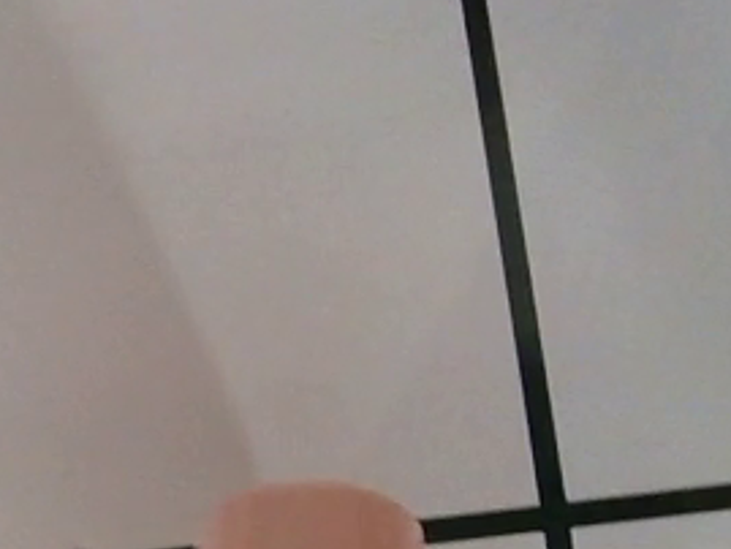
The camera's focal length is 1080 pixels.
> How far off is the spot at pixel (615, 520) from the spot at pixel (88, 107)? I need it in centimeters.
10.3 centimetres
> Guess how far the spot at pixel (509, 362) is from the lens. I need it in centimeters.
16.9 centimetres
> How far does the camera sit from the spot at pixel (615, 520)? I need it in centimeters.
16.4 centimetres
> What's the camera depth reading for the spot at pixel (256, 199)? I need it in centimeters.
17.2 centimetres
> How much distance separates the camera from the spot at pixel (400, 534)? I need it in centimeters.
9.7 centimetres
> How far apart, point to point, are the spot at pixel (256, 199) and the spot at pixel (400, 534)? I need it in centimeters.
8.5 centimetres
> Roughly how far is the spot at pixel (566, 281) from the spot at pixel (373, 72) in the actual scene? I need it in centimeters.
4.4 centimetres
